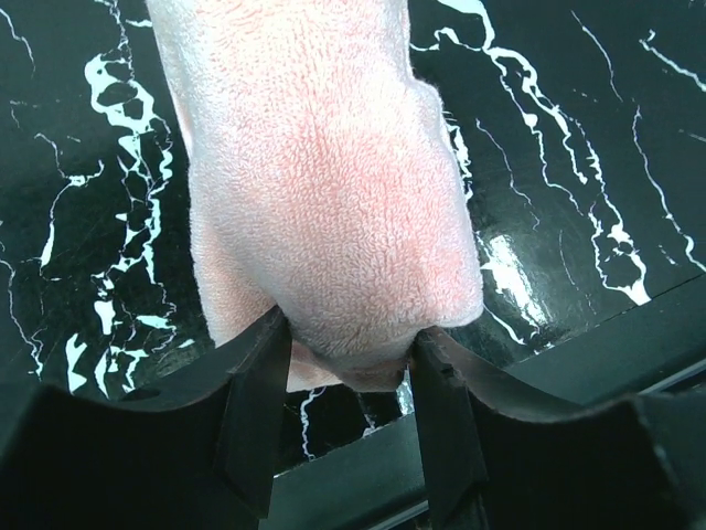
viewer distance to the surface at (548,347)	19.2 centimeters
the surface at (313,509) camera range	17.5 centimeters
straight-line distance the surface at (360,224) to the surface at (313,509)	12.9 centimeters
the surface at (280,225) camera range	11.1 centimeters
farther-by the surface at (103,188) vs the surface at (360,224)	7.5 centimeters
